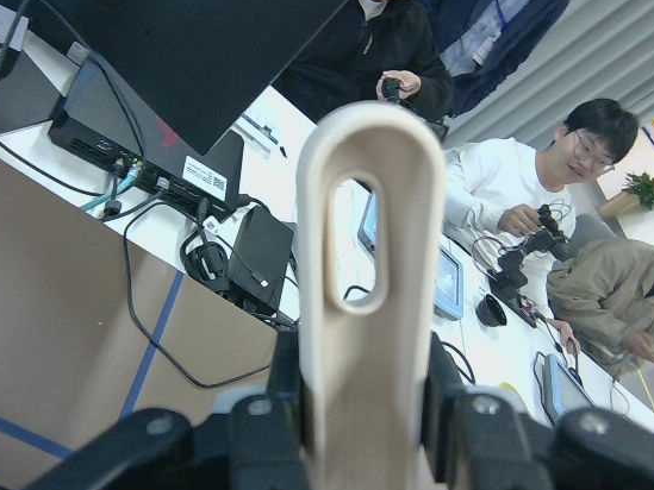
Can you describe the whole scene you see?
A pale beige object is held up close in front of a white table with black electronic devices and cables on it. A person in glasses and a white top is handling a black mechanical device on the right, and another person in dark clothing is partly in view at the top. A brown surface with blue stripes lies on the left.

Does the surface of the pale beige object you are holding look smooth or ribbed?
Smooth

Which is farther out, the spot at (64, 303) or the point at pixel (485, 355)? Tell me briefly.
Probably the point at pixel (485, 355).

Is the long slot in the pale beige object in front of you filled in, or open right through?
Open right through

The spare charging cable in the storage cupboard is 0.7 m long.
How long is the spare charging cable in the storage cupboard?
The spare charging cable is 0.7 m long.

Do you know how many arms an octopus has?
An octopus has eight arms.

